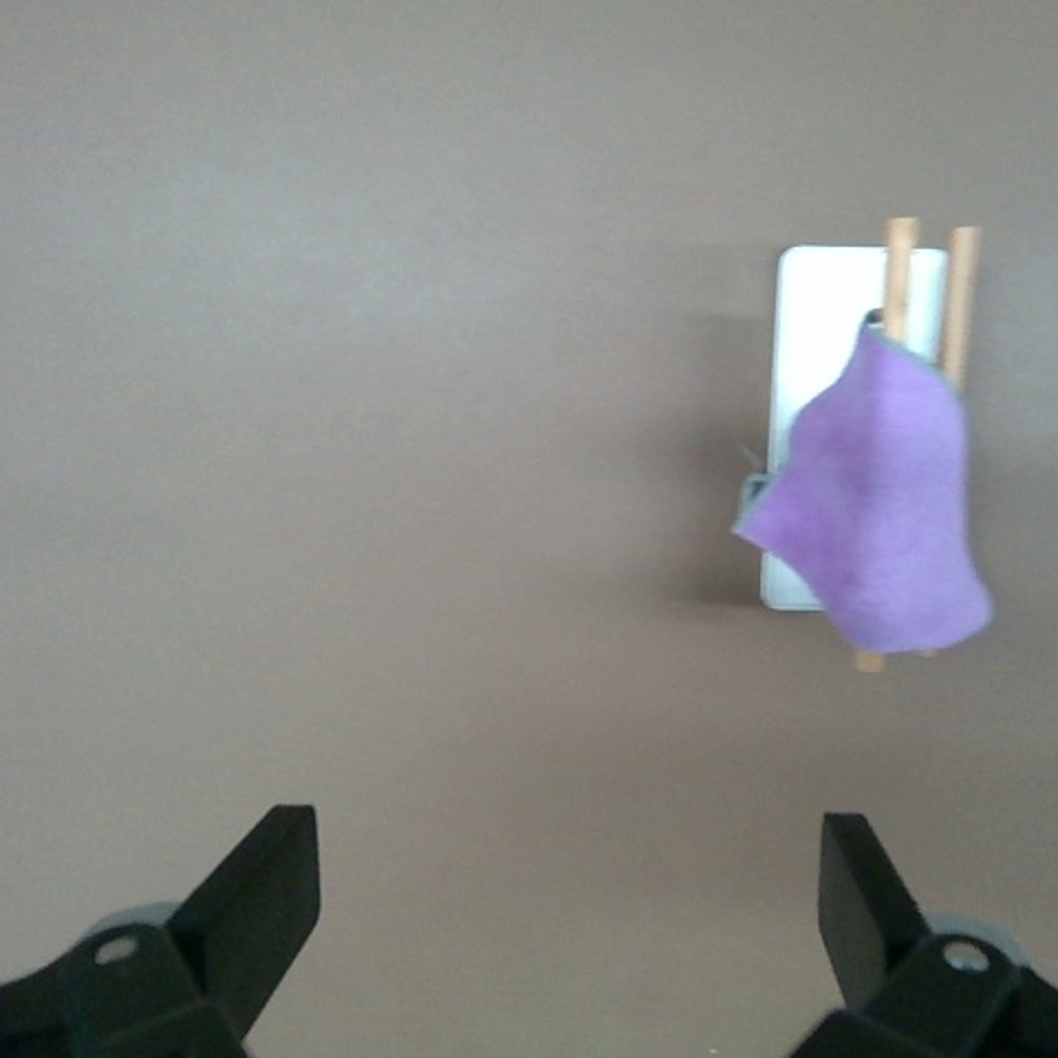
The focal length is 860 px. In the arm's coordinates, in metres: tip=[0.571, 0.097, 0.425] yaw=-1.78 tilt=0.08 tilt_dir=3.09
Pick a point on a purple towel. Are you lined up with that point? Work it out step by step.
Purple towel: at (862, 512)
Going straight down, the gripper lands at: (603, 525)
Gap right in the picture: about 0.139 m
Gap up in the picture: about 0.024 m
Picture right, in the arm's axes = (cos(yaw), sin(yaw)) = (cos(-1.78), sin(-1.78)) = (-0.208, -0.978)
Picture up, in the arm's axes = (-sin(yaw), cos(yaw)) = (0.978, -0.208)
Move = gap right * picture right + gap up * picture up = 0.139 * (-0.208, -0.978) + 0.024 * (0.978, -0.208) = (-0.005, -0.141) m
New position = tip + move = (0.571, 0.097) + (-0.005, -0.141) = (0.566, -0.044) m
Distance to move = sqrt((-0.005)^2 + (-0.141)^2) = 0.141 m
Lined up (within 0.02 m)? 0.141 >= 0.02, so no
